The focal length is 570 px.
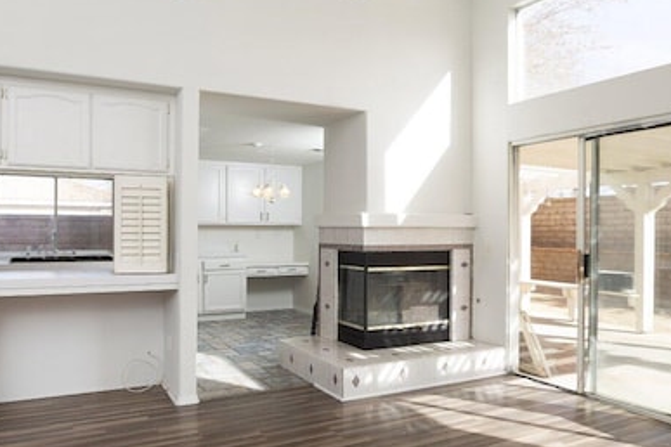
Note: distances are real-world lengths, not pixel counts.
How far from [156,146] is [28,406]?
2.07 m

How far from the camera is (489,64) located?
5309 mm

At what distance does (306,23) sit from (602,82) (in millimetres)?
2365

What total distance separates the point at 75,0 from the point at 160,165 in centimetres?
125

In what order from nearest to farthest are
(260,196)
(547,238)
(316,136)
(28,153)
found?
(28,153) → (547,238) → (316,136) → (260,196)

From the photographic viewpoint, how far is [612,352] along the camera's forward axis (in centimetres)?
431

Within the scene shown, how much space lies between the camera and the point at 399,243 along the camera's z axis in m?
5.01

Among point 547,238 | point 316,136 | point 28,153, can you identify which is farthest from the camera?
point 316,136

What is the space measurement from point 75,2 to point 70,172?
3.82ft

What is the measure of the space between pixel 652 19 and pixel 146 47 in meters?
3.63

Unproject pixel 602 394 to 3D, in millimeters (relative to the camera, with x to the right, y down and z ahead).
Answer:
(2037, 1298, 4367)

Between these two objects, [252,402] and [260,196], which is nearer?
[252,402]

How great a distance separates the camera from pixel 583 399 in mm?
4372

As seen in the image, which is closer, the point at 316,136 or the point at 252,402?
the point at 252,402

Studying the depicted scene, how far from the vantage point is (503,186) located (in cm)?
511

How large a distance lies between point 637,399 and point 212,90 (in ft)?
12.6

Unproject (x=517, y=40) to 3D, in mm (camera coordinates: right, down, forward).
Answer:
(1650, -1660, 5115)

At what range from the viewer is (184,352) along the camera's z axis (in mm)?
4251

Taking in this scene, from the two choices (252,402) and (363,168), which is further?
(363,168)

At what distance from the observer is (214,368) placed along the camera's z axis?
5.24m

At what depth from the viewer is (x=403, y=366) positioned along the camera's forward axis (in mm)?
4570

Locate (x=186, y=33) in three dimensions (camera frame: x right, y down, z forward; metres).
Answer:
(-1.10, -1.40, 4.22)

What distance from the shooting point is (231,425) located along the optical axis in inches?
150
